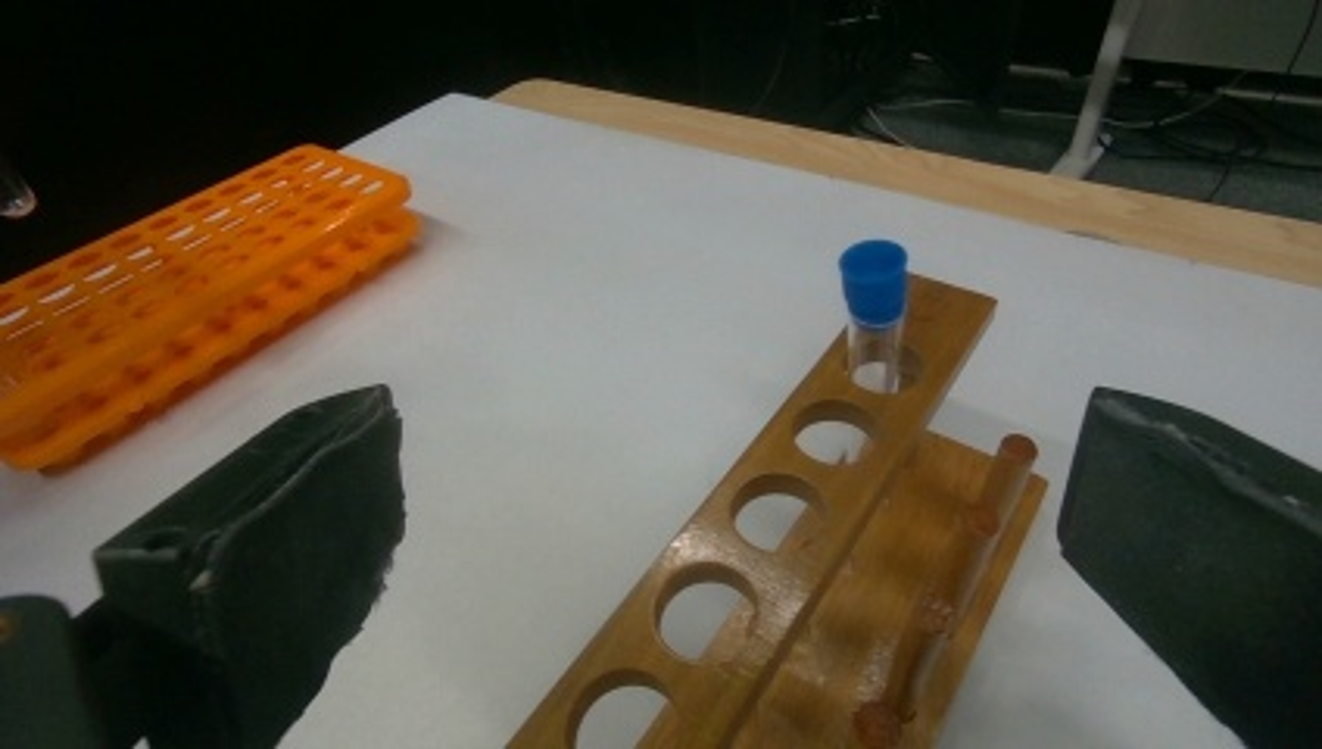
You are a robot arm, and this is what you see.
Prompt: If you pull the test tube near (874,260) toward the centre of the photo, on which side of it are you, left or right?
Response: Left

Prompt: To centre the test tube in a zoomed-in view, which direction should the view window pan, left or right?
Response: Right

